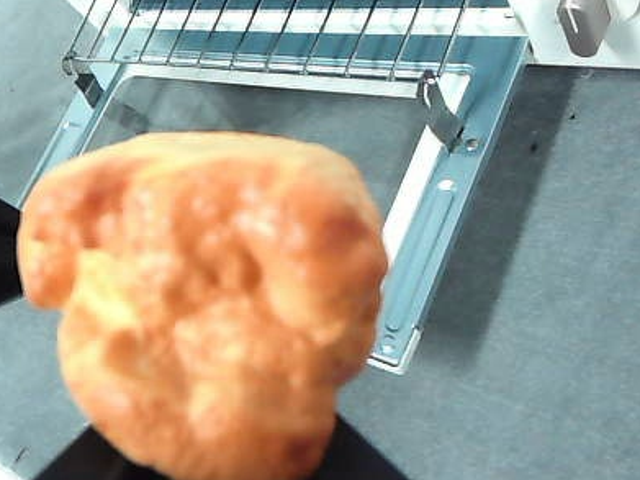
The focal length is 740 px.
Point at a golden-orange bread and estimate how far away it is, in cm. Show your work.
Pixel: (210, 262)
Edge pixels: (64, 317), (374, 317)
Size in the image = 374 - 64 = 310 px
Actual size ≈ 3.5 cm
Depth = focal length * actual size / size in the image = 740 * 3.5 / 310 = 8.4 cm
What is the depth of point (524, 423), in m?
0.306
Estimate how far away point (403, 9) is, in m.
0.386
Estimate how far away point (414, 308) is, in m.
0.313
